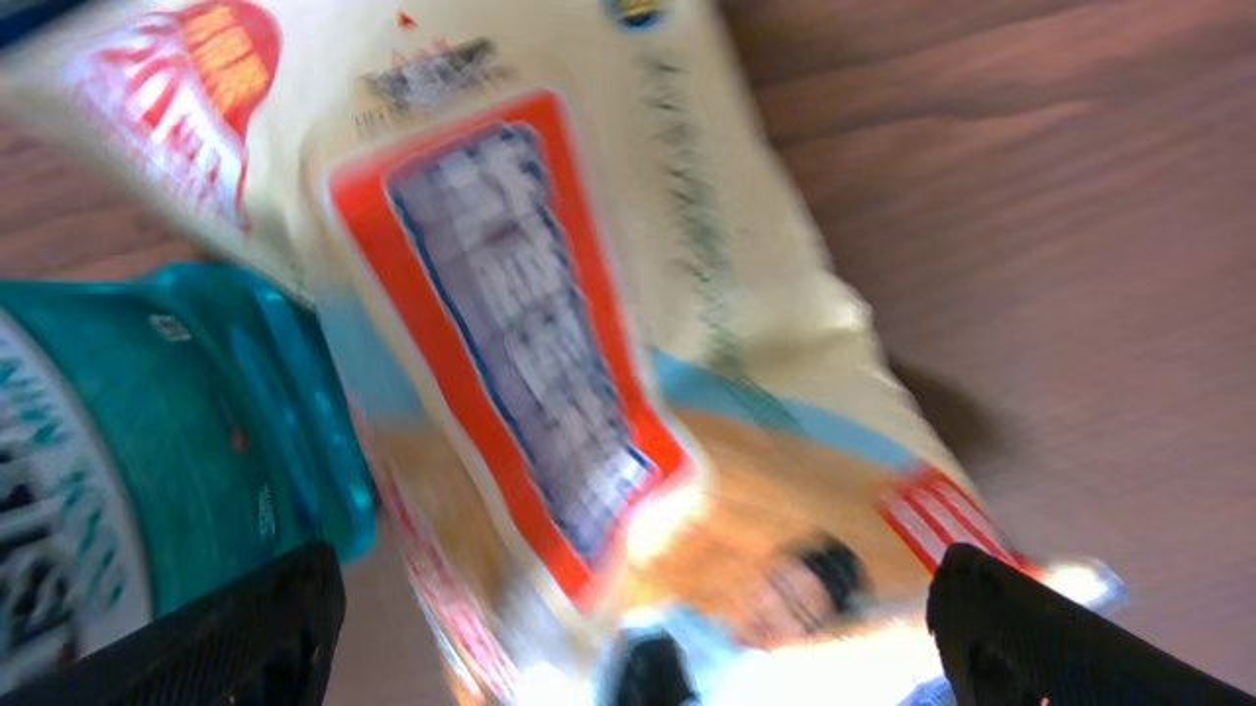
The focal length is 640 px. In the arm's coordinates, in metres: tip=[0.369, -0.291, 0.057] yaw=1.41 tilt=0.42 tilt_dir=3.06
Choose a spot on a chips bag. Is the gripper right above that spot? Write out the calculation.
Chips bag: at (678, 491)
Going straight down, the gripper lands at: (631, 531)
Gap right in the image ≈ 0.009 m
Gap up in the image ≈ 0.007 m
Image right, in the arm's axes = (cos(yaw), sin(yaw)) = (cos(1.41), sin(1.41)) = (0.160, 0.987)
Image up, in the arm's axes = (-sin(yaw), cos(yaw)) = (-0.987, 0.160)
Move = gap right × image right + gap up × image up = 0.009 × (0.160, 0.987) + 0.007 × (-0.987, 0.160) = (-0.005, 0.010) m
Goal = tip + move = (0.369, -0.291) + (-0.005, 0.010) = (0.364, -0.281) m
Length of the move = √((-0.005)² + 0.010²) = 0.011 m
Lined up (within 0.02 m)? 0.011 < 0.02, so yes
